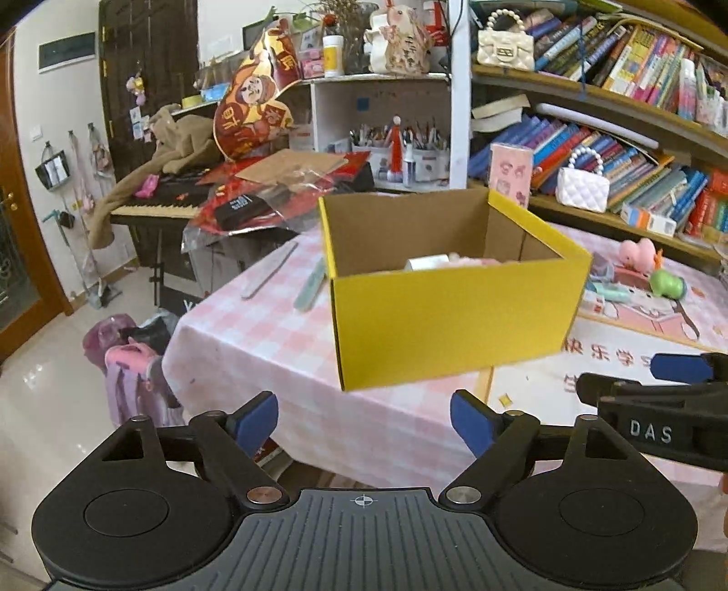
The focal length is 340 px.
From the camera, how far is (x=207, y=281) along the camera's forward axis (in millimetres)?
1385

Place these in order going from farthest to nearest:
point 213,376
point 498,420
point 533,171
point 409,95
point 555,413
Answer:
point 409,95 → point 533,171 → point 213,376 → point 555,413 → point 498,420

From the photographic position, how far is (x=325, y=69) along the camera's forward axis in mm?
743

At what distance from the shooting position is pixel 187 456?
8.2 centimetres

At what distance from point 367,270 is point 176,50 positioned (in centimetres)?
167.6

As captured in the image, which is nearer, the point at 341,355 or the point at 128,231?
the point at 341,355

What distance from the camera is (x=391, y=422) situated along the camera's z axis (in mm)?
294

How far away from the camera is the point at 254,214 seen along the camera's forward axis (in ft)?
2.06

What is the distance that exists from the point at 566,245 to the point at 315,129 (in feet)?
2.62

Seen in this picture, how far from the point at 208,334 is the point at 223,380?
0.07 metres

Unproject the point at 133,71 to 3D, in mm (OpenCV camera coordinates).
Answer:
(-1383, -1436, 1259)

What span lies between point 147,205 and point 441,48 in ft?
3.12

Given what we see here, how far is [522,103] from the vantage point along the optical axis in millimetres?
602

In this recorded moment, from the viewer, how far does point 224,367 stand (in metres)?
0.39

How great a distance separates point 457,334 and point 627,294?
336 mm

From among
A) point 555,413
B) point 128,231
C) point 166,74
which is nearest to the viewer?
point 555,413

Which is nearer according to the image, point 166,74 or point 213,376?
point 213,376

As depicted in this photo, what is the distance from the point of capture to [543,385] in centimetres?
29.6

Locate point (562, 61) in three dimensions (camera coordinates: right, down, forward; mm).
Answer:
(434, -559, 501)

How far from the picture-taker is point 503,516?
0.05m

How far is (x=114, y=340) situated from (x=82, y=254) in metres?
1.25

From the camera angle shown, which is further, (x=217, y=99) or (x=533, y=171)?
(x=217, y=99)

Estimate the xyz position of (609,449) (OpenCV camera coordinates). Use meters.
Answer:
(0.068, 0.038, 0.071)
